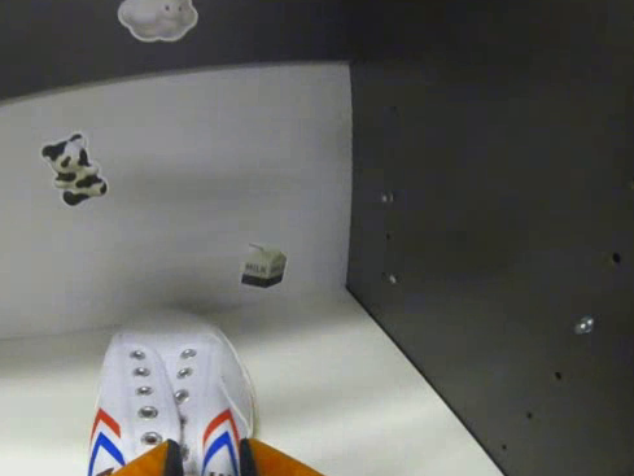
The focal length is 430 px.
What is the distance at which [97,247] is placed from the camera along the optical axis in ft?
0.89

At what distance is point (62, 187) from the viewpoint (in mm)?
241

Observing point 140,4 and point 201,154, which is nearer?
point 140,4

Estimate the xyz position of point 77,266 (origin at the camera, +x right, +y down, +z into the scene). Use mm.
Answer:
(-177, 24, 270)

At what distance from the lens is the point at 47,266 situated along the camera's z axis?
0.851 ft

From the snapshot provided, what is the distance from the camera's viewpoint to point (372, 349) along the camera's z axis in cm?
31.1

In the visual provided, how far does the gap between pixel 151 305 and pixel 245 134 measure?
172 mm

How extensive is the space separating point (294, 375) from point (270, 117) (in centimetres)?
20.8

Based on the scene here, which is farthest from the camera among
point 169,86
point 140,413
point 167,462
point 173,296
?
point 173,296

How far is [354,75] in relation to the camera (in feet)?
0.93

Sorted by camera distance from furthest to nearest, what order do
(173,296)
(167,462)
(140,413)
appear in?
(173,296) > (140,413) > (167,462)

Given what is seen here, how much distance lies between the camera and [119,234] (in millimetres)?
274

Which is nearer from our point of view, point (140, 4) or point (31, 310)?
point (140, 4)

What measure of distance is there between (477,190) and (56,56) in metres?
0.26

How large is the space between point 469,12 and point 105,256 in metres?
0.30

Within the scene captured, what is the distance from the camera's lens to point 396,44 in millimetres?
227

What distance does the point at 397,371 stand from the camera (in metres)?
0.29

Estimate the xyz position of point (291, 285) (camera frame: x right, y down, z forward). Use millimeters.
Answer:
(-22, 47, 358)

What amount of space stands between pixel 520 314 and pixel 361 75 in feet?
0.67

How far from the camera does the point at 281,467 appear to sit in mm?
117

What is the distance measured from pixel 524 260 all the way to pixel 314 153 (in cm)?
18.3

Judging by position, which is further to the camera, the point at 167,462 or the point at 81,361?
the point at 81,361

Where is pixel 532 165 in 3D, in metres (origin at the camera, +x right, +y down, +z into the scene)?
(0.098, -0.035, 0.164)
